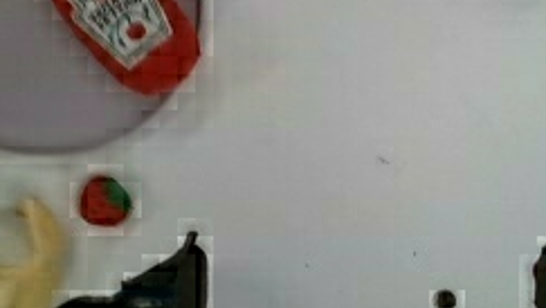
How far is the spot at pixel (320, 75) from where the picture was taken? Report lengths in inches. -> 20
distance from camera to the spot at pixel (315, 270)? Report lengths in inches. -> 20
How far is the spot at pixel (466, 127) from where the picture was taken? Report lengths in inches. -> 20
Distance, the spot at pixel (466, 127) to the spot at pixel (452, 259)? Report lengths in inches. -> 4
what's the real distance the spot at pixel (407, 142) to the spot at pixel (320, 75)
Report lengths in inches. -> 3
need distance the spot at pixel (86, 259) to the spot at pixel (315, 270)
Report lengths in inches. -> 7
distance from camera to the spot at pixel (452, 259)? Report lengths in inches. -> 20
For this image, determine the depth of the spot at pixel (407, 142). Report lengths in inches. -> 20
